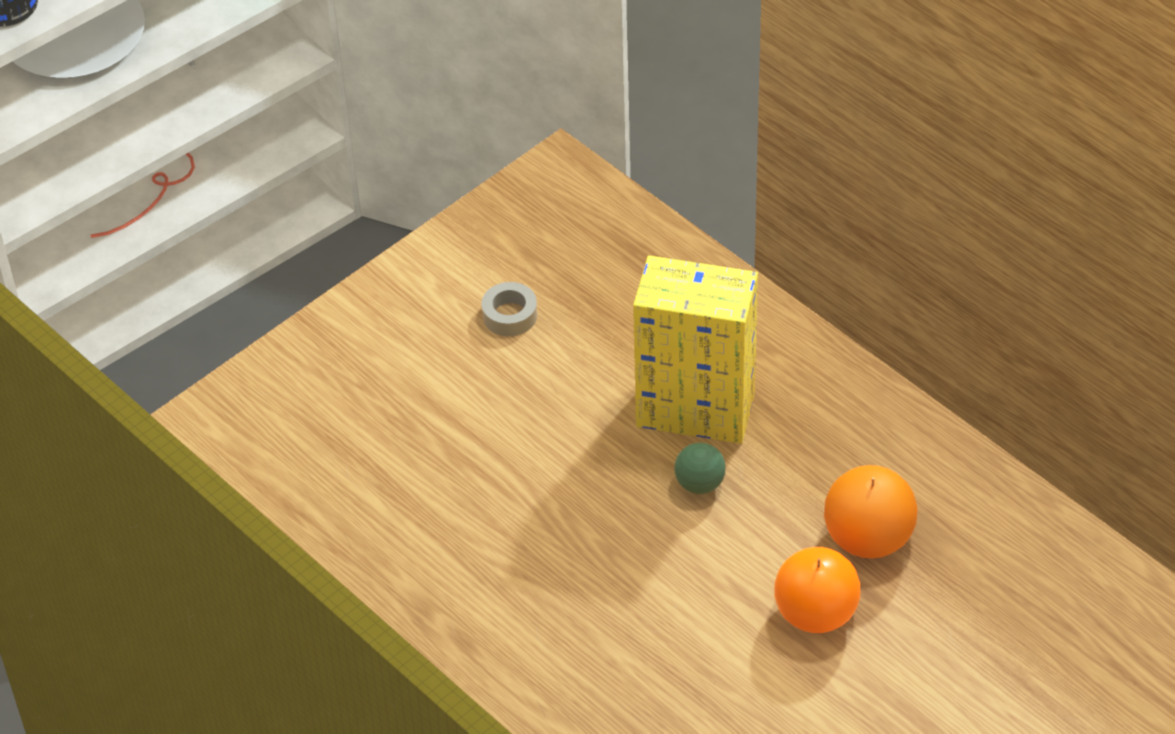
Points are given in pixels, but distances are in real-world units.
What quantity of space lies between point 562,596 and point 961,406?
2.748 feet

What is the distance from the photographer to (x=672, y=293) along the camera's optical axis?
2.56 metres

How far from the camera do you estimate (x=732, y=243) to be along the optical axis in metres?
4.11

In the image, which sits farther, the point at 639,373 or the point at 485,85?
the point at 485,85

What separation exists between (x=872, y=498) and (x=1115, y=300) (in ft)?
1.71

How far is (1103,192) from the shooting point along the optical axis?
283.8 cm

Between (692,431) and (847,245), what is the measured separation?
63.7cm

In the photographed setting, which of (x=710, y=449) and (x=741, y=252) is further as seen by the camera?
(x=741, y=252)

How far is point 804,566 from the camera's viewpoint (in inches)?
98.01

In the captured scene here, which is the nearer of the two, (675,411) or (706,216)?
(675,411)

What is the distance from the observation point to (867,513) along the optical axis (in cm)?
252.3

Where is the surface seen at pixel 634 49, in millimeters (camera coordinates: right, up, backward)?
(71, 479, -4367)

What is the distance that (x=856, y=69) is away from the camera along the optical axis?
3036 mm

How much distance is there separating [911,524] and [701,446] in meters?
0.20

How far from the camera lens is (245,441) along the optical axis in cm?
268.2

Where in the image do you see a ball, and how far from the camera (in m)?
[699, 468], 2.594 m

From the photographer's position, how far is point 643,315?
255.7cm

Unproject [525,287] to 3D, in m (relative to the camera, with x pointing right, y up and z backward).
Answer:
(-0.059, 0.076, -2.770)
